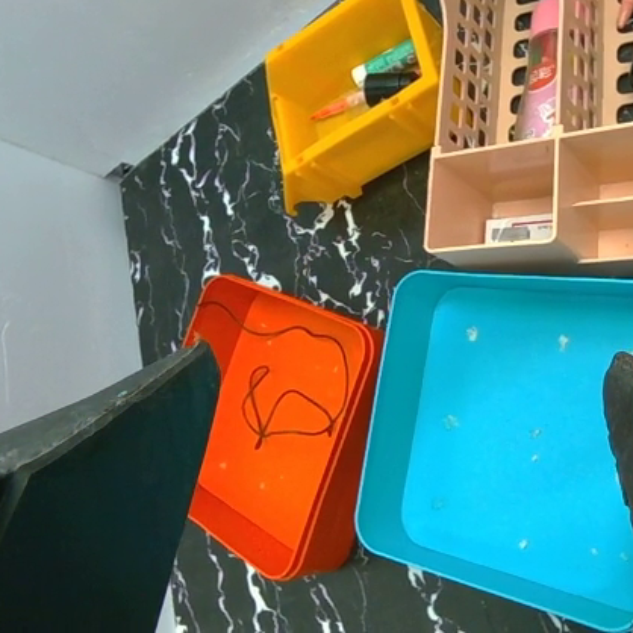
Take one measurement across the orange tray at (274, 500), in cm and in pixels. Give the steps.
Actual span ≈ 21.2 cm
Edge pixels: (252, 565), (289, 296)
Span in pixels = √((289 − 252)² + (565 − 296)²) = 272 px
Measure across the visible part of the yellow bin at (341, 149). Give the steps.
Actual span ≈ 13.3 cm
Edge pixels: (305, 29), (397, 164)
Span in pixels = √((397 − 305)² + (164 − 29)²) = 163 px
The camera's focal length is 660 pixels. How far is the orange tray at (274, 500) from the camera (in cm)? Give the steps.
Depth = focal length × actual span ÷ span in pixels = 660 × 21.2 ÷ 272 = 51.4 cm
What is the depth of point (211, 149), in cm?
67.9
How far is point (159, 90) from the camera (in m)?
0.69
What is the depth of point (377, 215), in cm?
54.1
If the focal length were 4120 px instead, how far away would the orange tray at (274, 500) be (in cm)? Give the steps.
Depth = focal length × actual span ÷ span in pixels = 4120 × 21.2 ÷ 272 = 321.1 cm
